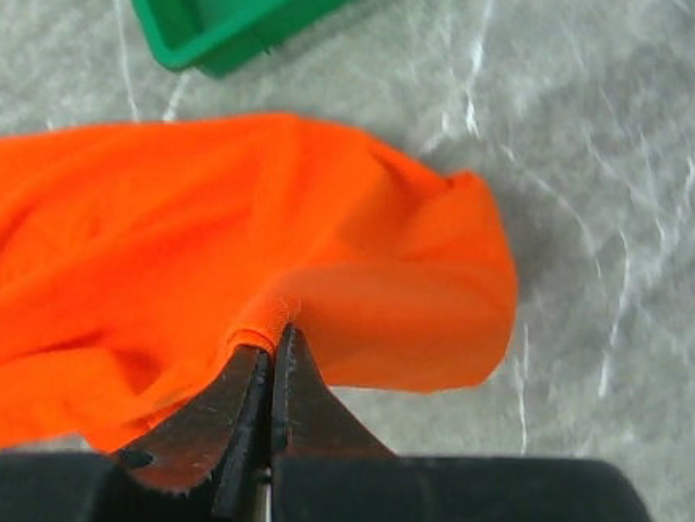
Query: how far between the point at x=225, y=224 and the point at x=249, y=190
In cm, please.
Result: 2.8
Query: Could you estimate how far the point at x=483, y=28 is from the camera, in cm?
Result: 41.6
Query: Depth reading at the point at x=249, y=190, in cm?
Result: 41.8
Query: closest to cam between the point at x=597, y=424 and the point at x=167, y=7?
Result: point at x=597, y=424
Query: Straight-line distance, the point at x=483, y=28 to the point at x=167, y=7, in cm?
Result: 21.4
